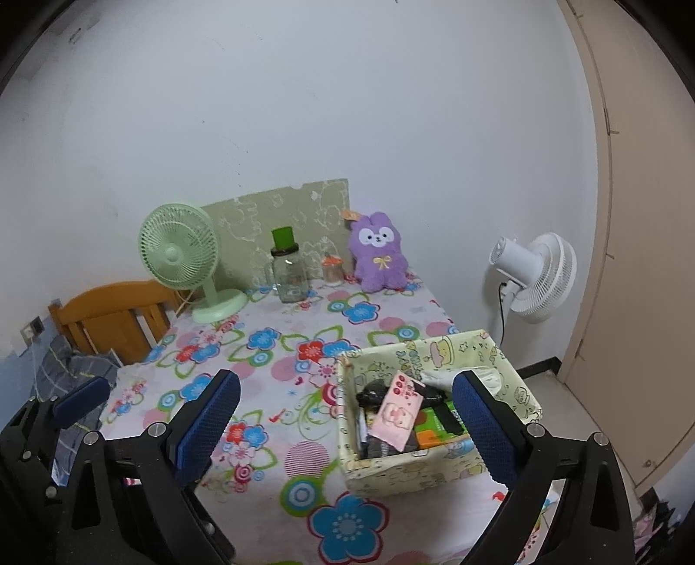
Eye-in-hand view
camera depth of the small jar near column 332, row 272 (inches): 28.2
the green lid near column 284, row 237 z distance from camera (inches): 24.3
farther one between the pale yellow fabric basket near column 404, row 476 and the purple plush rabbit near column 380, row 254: purple plush rabbit
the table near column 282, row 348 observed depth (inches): 19.9
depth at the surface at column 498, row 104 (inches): 22.8
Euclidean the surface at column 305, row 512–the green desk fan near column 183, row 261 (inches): 21.2
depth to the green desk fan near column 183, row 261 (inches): 20.4
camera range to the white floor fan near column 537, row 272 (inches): 24.5
